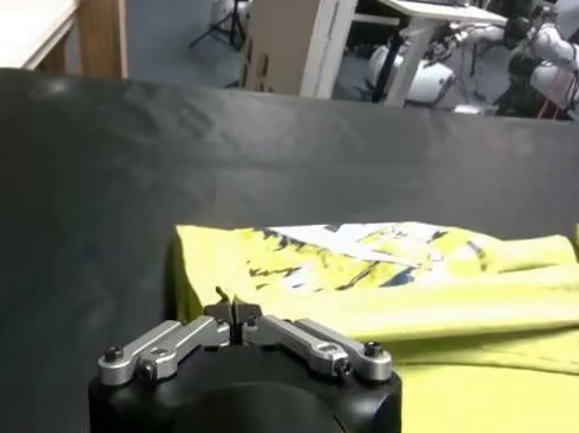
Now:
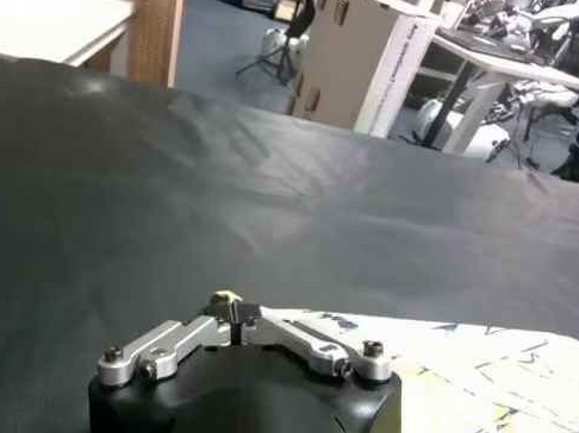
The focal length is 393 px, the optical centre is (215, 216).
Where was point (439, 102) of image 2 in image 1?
[386, 49]
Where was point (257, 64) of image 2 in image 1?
[210, 33]
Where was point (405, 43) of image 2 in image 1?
[336, 2]
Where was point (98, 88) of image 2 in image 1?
[60, 88]
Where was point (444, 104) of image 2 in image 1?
[390, 50]
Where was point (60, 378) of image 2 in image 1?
[77, 301]
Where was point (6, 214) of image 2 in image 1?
[11, 202]
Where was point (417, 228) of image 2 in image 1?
[334, 169]
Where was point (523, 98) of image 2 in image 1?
[459, 36]
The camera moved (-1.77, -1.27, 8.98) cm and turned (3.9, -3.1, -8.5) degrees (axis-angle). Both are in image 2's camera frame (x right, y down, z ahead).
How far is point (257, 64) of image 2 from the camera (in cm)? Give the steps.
In image 1: (210, 33)
Lens distortion: small
With the camera's turn undone = (210, 33) rotated by (-3.9, 3.1, 8.5) degrees = (256, 67)
Shift in y = 67 - 64 = 3 px, too small to triangulate
Estimated depth ≈ 345.1 cm
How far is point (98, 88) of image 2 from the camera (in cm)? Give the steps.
In image 1: (60, 88)
Lens distortion: small
With the camera's turn undone = (60, 88) rotated by (-3.9, 3.1, 8.5) degrees = (105, 100)
Shift in y = 100 - 88 = 12 px
Pixels from centre = 100 - 216 = -116 px
Depth = (focal length * move down - pixels from centre * move ahead) / shift = (393 * (-1.27) - (-116) * 8.98) / 12 = (-499.11 - (-1041.68)) / 12 = 542.57 / 12 = 45.2 cm
